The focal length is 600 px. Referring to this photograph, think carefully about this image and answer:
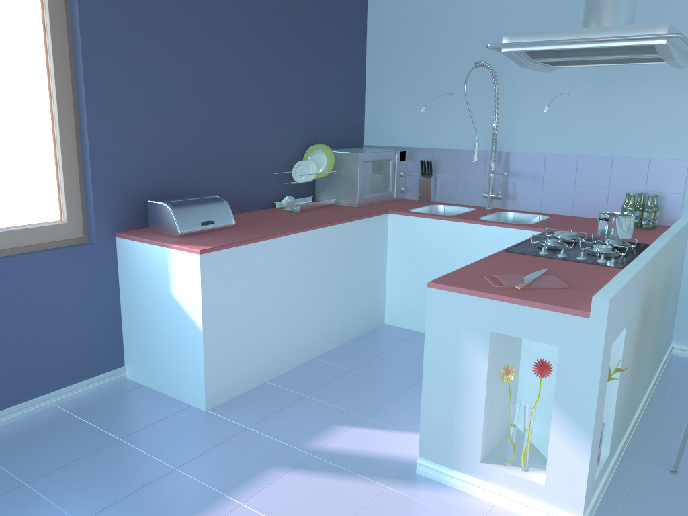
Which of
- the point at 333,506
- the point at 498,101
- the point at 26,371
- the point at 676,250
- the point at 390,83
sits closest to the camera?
the point at 333,506

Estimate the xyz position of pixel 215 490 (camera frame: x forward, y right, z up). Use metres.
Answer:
(2.14, -0.46, -0.83)

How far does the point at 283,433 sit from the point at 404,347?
118cm

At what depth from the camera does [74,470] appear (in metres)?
2.24

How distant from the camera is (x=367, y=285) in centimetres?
368

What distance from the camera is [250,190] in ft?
11.7

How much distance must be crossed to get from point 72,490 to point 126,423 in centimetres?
48

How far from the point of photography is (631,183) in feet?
11.3

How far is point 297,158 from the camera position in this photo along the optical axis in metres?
3.89

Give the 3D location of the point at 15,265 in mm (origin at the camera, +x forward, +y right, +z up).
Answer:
(2513, -1384, -33)

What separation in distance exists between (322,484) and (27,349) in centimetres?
144

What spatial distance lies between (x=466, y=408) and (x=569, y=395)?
0.37 m

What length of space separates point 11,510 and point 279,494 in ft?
2.95

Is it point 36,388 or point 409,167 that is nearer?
point 36,388

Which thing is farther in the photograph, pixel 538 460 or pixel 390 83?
pixel 390 83

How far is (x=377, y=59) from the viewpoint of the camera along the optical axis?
4.30 meters

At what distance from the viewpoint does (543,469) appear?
2.07 metres

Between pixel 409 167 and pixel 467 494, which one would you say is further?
pixel 409 167

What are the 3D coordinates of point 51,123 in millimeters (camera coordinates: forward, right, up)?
(2632, -1293, 595)

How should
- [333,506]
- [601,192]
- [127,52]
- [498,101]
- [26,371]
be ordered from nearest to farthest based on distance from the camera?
[333,506] → [26,371] → [127,52] → [601,192] → [498,101]

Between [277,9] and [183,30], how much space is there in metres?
0.74

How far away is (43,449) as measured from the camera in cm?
238

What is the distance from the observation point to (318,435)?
2521 mm
